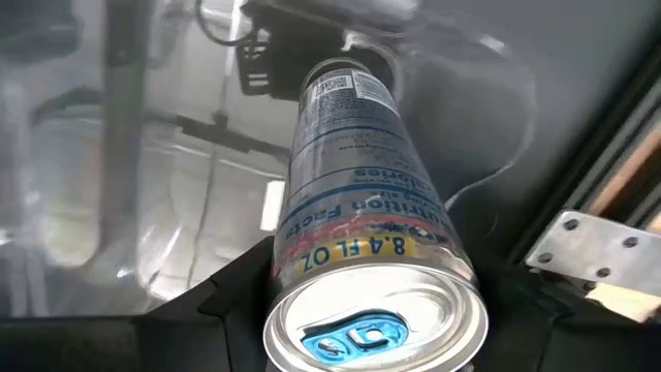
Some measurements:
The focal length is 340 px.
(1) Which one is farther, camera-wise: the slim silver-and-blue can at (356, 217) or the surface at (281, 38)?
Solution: The surface at (281, 38)
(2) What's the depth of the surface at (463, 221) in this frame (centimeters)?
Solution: 25.4 centimeters
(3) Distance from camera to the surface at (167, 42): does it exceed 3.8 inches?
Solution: Yep
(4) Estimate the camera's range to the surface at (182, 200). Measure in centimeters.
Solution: 23.0 centimeters
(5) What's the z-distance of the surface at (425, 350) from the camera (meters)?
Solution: 0.087 meters
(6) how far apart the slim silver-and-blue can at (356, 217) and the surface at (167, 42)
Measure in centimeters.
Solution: 17.0 centimeters
